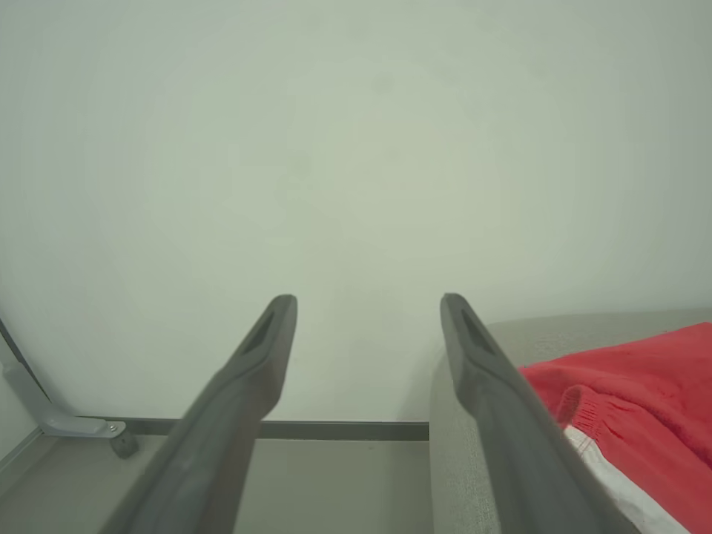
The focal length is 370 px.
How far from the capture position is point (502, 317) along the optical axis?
1.829ft

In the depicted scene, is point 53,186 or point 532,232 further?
point 53,186

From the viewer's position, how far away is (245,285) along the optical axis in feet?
2.08

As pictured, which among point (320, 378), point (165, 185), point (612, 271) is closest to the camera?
point (612, 271)

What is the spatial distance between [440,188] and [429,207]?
3.0 centimetres

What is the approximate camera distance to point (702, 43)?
1.221 feet

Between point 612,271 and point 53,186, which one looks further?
point 53,186

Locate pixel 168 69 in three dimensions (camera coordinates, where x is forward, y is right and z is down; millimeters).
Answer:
(514, -248, -262)

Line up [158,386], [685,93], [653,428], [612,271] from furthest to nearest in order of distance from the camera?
[158,386]
[612,271]
[685,93]
[653,428]

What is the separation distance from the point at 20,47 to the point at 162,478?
739 mm

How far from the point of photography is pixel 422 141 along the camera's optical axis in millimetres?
483

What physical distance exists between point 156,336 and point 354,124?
0.55 meters

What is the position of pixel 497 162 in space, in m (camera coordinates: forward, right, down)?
(0.473, 0.185, -0.137)

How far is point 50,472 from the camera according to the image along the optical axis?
0.78m

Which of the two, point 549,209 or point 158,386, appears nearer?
point 549,209

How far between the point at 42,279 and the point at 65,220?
0.517ft

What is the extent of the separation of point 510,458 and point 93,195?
28.85 inches

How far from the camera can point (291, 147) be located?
0.52 meters

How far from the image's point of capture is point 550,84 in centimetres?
42.6

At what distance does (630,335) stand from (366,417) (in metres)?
0.49

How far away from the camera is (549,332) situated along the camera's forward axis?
1.417ft

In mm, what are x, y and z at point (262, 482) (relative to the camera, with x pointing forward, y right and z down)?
(682, -183, 418)

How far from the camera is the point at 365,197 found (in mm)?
529
